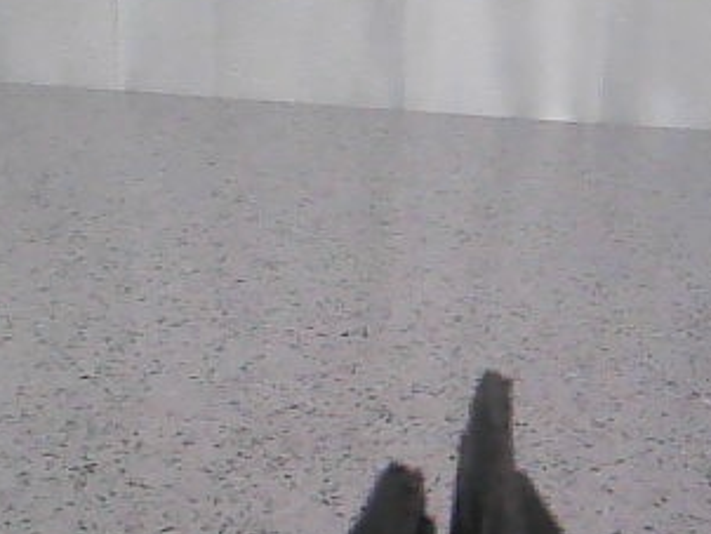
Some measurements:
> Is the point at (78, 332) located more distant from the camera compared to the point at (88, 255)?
Nope
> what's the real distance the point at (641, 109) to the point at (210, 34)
~11.0 inches
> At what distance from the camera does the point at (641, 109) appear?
~29.2 inches
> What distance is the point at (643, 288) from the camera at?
~18.1 inches
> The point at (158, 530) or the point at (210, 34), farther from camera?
The point at (210, 34)
